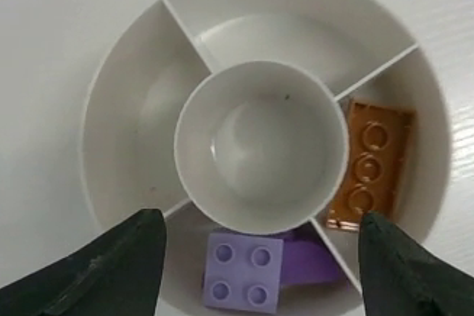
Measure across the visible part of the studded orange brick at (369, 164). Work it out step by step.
True size: about 6.0 cm
Edge pixels: (355, 227), (384, 106)
Size in the image = sqrt((384 - 355)^2 + (227 - 106)^2) = 124 px
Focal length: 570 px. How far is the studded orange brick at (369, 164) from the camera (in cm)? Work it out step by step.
Depth = focal length * true size / size in the image = 570 * 6.0 / 124 = 27.6 cm
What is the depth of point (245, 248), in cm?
23.6
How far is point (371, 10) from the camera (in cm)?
23.1
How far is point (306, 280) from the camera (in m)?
0.245
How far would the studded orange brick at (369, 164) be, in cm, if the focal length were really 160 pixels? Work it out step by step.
Depth = focal length * true size / size in the image = 160 * 6.0 / 124 = 7.7 cm
